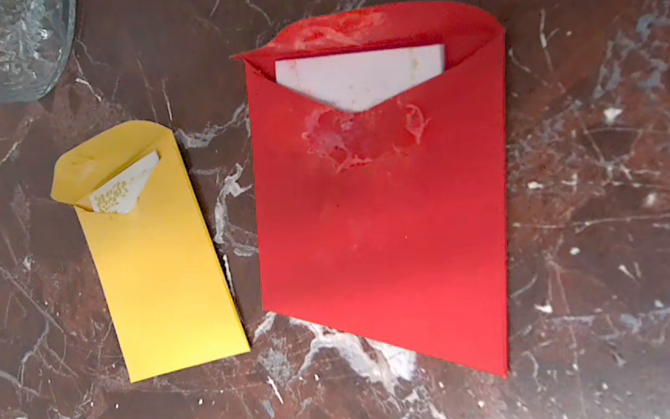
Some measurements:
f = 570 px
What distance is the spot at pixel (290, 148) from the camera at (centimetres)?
24 centimetres, roughly.
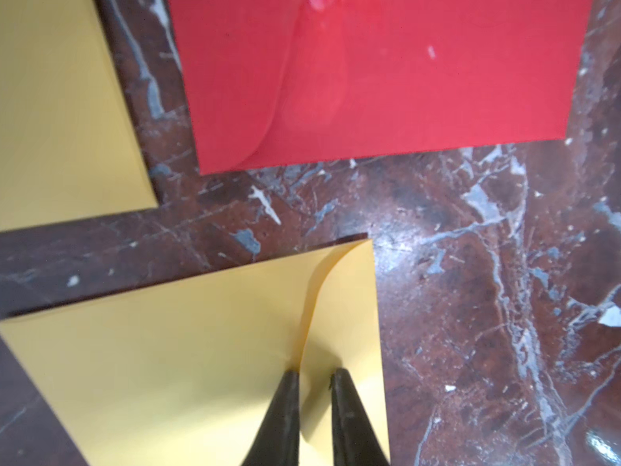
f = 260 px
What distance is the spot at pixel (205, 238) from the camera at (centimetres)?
8 centimetres, roughly.
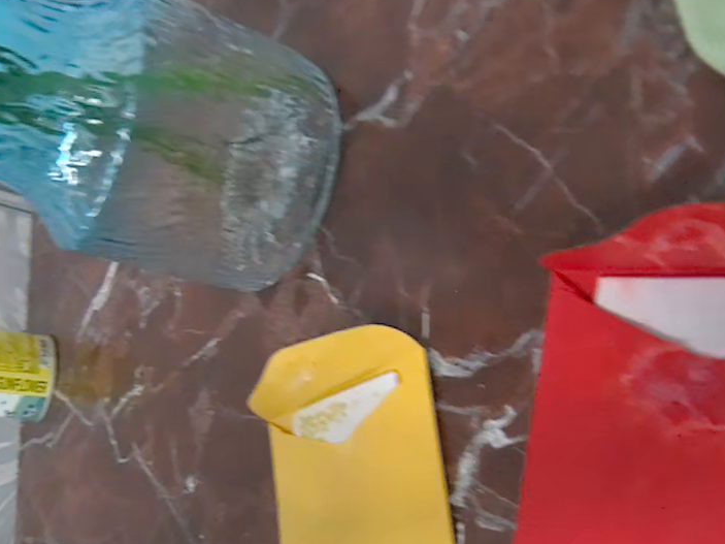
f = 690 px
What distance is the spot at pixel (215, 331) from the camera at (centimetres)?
42 centimetres, roughly.
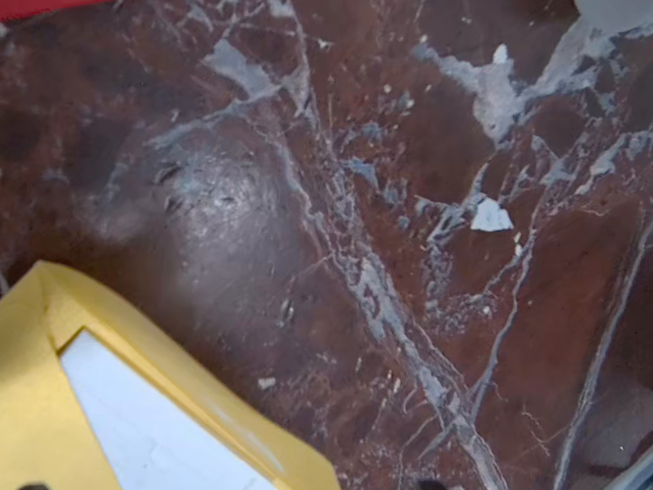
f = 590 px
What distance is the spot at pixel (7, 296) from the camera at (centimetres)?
11 centimetres, roughly.
